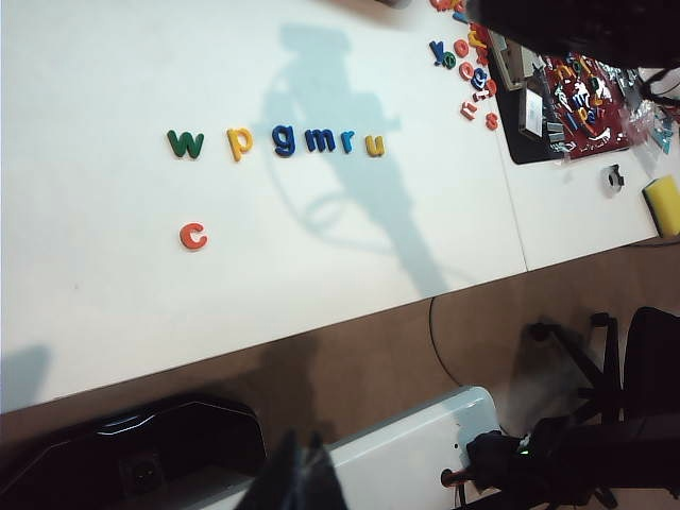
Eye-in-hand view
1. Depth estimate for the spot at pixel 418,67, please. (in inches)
25.4 in
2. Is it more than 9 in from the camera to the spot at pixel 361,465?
Yes
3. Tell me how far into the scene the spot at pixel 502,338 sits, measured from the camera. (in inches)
70.4 in
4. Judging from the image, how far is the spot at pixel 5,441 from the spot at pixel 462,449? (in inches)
35.9 in
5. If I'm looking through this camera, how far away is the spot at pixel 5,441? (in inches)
37.7 in
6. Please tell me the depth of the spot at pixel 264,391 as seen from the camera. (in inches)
50.0 in
